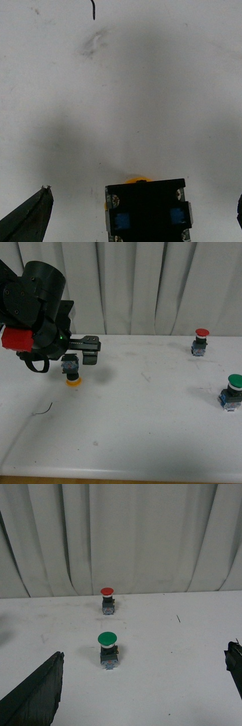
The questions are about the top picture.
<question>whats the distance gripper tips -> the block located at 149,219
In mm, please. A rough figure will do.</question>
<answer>14 millimeters</answer>
